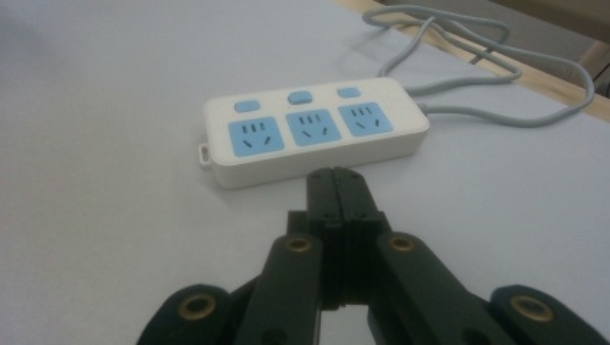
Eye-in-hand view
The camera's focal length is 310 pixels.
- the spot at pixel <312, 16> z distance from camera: 397 mm
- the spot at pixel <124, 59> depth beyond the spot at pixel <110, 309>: 139 mm
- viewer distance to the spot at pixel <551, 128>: 297 mm
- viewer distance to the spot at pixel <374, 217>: 82 mm
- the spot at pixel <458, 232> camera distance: 218 mm
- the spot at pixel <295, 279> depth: 61 mm
